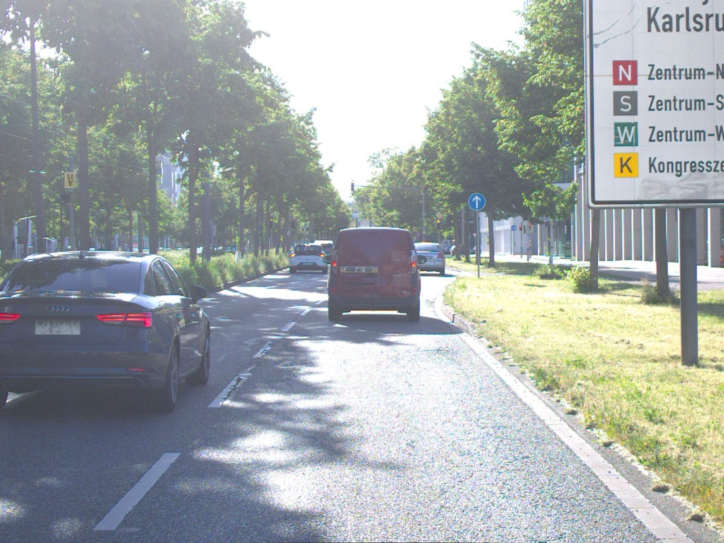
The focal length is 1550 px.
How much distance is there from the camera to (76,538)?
27.3 feet

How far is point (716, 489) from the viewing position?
9.23 meters

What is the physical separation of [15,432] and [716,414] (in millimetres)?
5848

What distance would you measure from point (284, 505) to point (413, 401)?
5.95m

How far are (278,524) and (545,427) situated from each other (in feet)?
16.2

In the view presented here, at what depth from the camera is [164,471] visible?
35.1 ft

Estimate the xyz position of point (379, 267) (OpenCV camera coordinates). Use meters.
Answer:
(0.33, -0.07, 28.40)

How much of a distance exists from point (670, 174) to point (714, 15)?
186cm

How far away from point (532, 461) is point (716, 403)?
3624mm

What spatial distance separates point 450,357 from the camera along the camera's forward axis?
20772 millimetres

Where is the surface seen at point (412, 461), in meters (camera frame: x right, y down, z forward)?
(0.36, 1.35, 11.11)

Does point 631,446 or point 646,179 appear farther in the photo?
point 646,179

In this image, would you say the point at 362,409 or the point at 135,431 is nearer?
the point at 135,431

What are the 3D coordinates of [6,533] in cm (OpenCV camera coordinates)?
(-191, 140, 836)

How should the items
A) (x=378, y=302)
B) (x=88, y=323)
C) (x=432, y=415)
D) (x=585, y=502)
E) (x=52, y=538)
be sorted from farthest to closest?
1. (x=378, y=302)
2. (x=432, y=415)
3. (x=88, y=323)
4. (x=585, y=502)
5. (x=52, y=538)

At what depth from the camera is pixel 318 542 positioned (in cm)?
822

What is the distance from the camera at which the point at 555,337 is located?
73.4 feet

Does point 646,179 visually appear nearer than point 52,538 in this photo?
No

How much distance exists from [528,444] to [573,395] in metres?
3.06

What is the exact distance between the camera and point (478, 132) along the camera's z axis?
260 ft

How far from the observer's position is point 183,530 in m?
8.55

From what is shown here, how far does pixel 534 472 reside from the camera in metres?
10.6

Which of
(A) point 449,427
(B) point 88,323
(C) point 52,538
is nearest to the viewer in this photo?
(C) point 52,538
